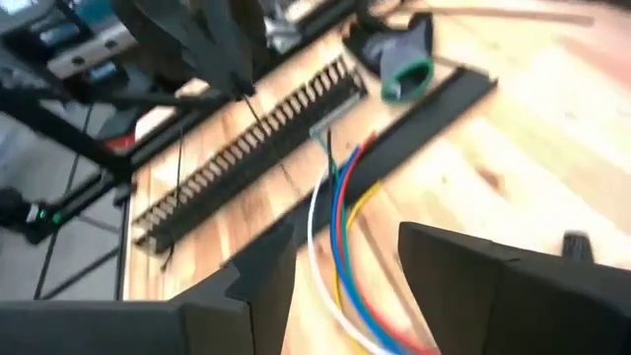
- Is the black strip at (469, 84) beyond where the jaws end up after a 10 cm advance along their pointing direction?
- Yes
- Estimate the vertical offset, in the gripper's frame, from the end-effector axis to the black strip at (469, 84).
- Up 2.9 cm
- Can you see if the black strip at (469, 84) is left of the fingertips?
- No
